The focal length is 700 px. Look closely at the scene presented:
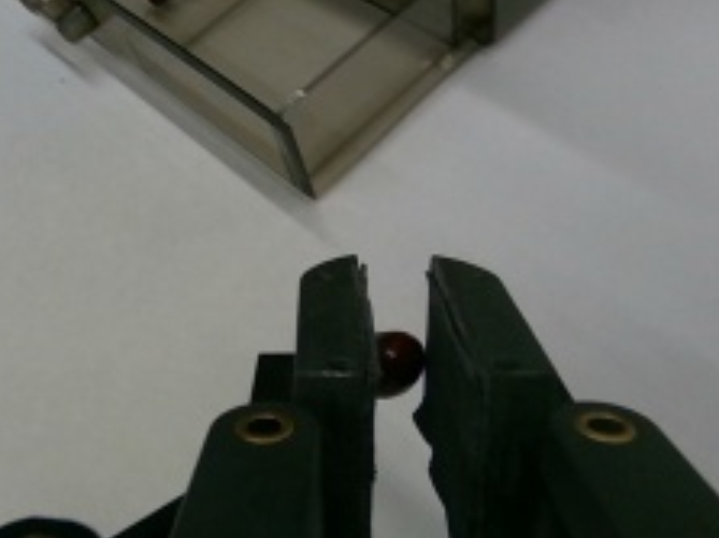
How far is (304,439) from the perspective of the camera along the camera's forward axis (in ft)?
0.221

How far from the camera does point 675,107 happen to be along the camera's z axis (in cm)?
19.1

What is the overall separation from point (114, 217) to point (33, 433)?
63mm

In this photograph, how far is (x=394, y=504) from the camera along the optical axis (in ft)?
0.475

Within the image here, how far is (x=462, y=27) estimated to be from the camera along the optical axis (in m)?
0.202

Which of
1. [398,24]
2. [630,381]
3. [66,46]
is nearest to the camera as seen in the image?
[630,381]

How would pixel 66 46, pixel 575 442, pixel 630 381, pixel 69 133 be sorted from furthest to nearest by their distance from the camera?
pixel 66 46, pixel 69 133, pixel 630 381, pixel 575 442

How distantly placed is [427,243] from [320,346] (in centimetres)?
10.1

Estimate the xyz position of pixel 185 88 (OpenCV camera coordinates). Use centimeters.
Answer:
(-5.0, -5.1, 19.7)

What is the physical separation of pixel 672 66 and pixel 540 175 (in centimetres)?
5.4

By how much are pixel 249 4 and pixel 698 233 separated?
0.513 feet

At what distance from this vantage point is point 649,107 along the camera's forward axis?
0.192 meters

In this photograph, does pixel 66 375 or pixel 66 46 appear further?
pixel 66 46

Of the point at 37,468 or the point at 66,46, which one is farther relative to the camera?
the point at 66,46

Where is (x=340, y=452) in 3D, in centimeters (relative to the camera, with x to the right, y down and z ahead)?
(-0.2, 2.0, 7.5)

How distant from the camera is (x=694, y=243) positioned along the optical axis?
0.168 metres

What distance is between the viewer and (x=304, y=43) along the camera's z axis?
221 millimetres

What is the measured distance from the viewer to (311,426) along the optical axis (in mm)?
70

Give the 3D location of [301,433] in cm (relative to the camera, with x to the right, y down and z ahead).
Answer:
(-0.6, 1.6, 6.9)

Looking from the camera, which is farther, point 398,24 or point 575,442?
point 398,24

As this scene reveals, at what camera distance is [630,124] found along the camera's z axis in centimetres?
18.9

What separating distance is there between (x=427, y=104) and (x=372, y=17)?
4.2cm

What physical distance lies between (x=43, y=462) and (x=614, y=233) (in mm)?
145
